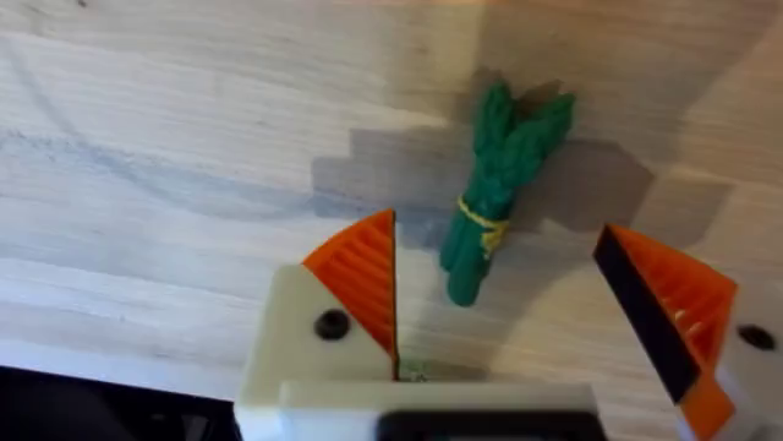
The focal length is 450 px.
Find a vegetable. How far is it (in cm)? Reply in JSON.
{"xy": [500, 189], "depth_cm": 17.2}
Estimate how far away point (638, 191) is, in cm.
19.5
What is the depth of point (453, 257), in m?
0.206
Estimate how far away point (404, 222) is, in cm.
21.6
